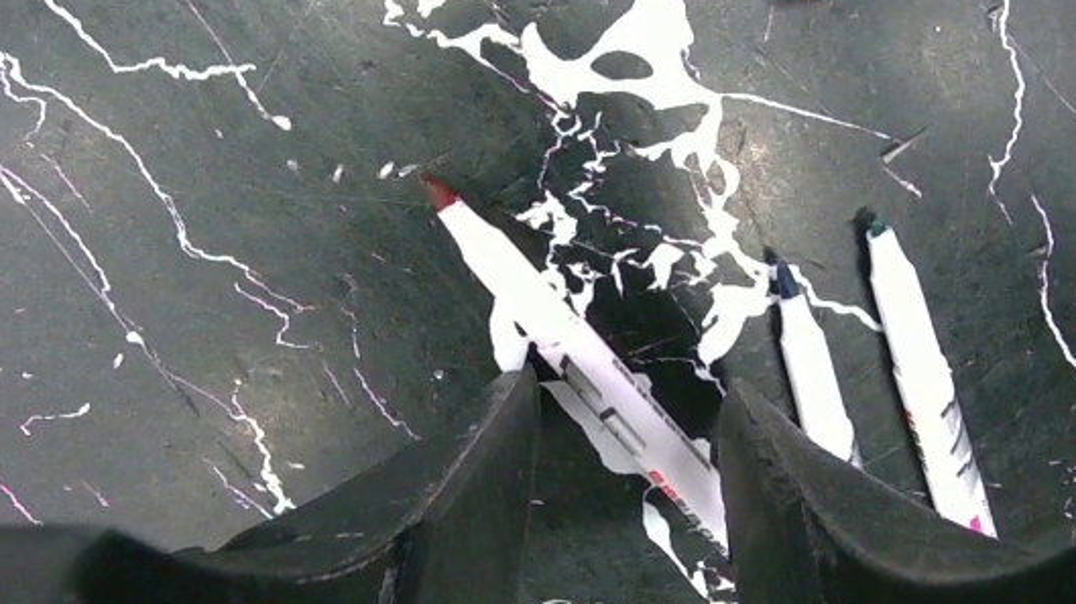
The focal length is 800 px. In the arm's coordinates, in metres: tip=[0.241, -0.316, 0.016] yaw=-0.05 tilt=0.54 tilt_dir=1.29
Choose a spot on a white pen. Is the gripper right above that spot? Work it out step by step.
White pen: at (924, 379)
Spot straight below the gripper: (622, 393)
Error right in the picture ≈ 0.056 m
Error up in the picture ≈ 0.002 m
Picture right, in the arm's axes = (cos(yaw), sin(yaw)) = (cos(-0.05), sin(-0.05)) = (0.999, -0.050)
Picture up, in the arm's axes = (-sin(yaw), cos(yaw)) = (0.050, 0.999)
Move = error right * picture right + error up * picture up = 0.056 * (0.999, -0.050) + 0.002 * (0.050, 0.999) = (0.056, -0.001) m
Target = tip + move = (0.241, -0.316) + (0.056, -0.001) = (0.297, -0.317) m
Distance to move = sqrt(0.056^2 + (-0.001)^2) = 0.056 m
Lined up (within 0.02 m)? 0.056 >= 0.02, so no
